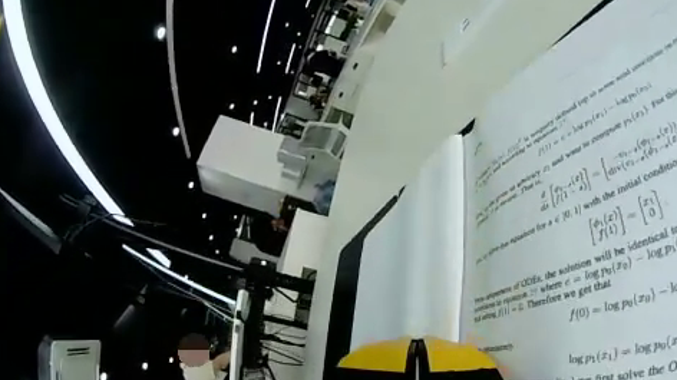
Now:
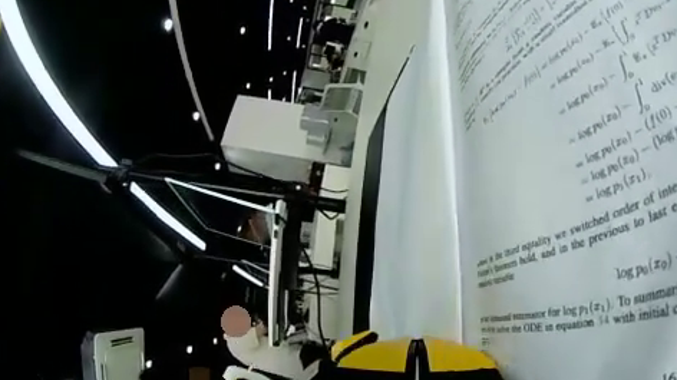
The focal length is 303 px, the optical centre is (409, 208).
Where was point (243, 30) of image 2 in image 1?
[234, 49]
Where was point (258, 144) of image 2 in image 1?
[234, 169]
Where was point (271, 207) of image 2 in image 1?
[233, 299]
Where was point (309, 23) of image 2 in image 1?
[300, 50]
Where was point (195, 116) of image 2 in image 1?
[175, 132]
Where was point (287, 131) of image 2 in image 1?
[264, 160]
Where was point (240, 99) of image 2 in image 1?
[221, 120]
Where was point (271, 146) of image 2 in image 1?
[246, 174]
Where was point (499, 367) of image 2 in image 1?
on the gripper
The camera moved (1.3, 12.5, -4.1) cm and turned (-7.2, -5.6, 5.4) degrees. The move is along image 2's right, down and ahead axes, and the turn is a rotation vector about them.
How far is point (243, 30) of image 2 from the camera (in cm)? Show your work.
Match in image 1: (234, 49)
Lens distortion: too large to triangulate
Estimated depth ≈ 361.4 cm
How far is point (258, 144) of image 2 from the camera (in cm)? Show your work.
Match in image 1: (234, 169)
Lens distortion: too large to triangulate
Estimated depth ≈ 406.8 cm
